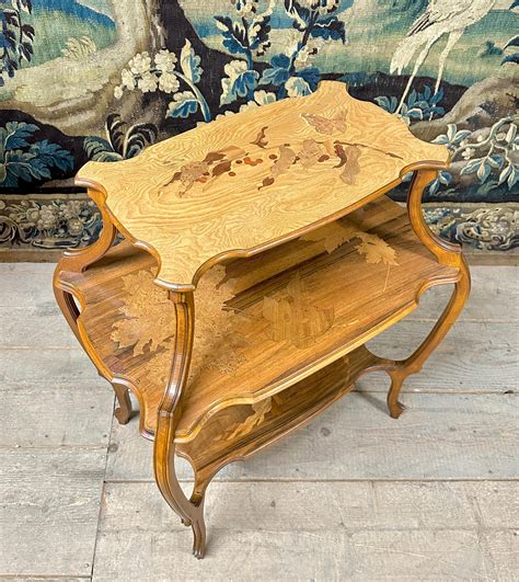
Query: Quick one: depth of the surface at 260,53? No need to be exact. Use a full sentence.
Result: The range from the camera to the surface at 260,53 is 231 cm.
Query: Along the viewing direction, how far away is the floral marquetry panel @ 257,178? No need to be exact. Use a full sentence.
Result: In camera coordinates, the floral marquetry panel @ 257,178 has a depth of 182 cm.
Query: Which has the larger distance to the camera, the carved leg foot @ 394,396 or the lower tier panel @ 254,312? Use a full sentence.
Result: For the carved leg foot @ 394,396 versus the lower tier panel @ 254,312, the deeper object is the carved leg foot.
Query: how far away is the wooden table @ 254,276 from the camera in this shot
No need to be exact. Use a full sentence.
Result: Seen from the camera, the wooden table @ 254,276 lies at a depth of 200 cm.
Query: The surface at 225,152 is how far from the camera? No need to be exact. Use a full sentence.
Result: Seen from the camera, the surface at 225,152 lies at a depth of 188 cm.
